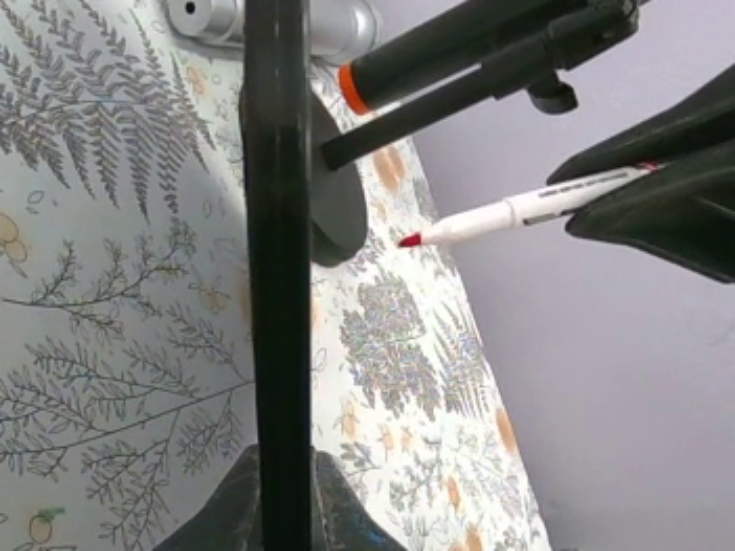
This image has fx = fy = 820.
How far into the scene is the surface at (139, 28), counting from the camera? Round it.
Approximately 37 cm
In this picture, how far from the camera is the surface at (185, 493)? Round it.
Approximately 28 cm
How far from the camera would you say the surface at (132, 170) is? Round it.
Approximately 33 cm
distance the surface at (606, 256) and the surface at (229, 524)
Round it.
Approximately 68 cm
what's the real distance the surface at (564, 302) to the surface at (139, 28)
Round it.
Approximately 49 cm
